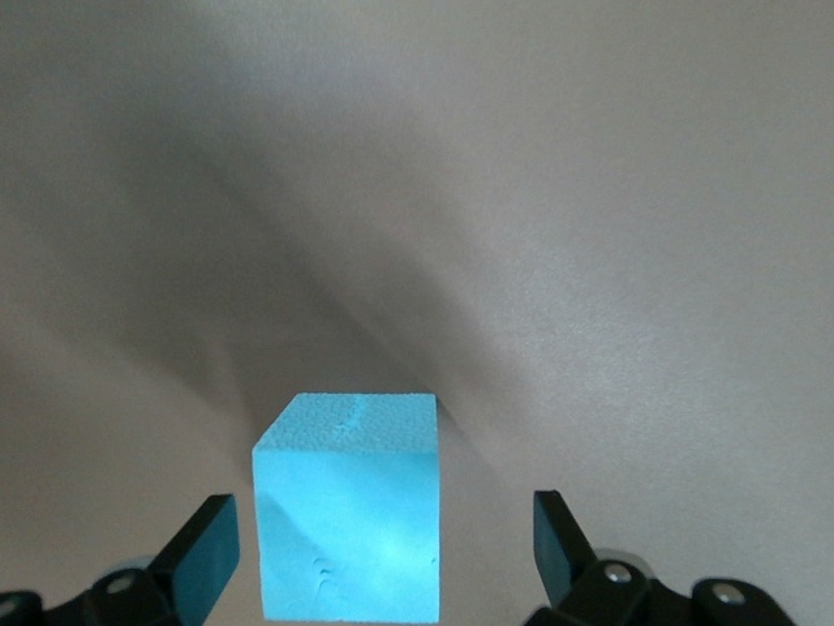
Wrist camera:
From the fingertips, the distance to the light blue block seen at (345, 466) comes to 1.9 cm.
